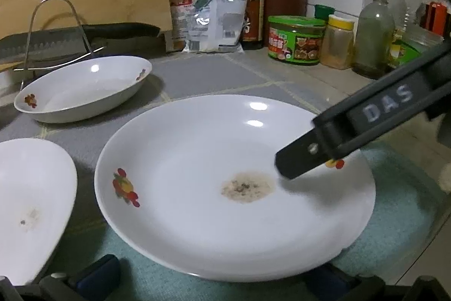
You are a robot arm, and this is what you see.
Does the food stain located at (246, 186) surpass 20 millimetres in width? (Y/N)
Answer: Y
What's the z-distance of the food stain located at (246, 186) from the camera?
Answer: 194 millimetres
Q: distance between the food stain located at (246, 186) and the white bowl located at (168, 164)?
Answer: 61 millimetres
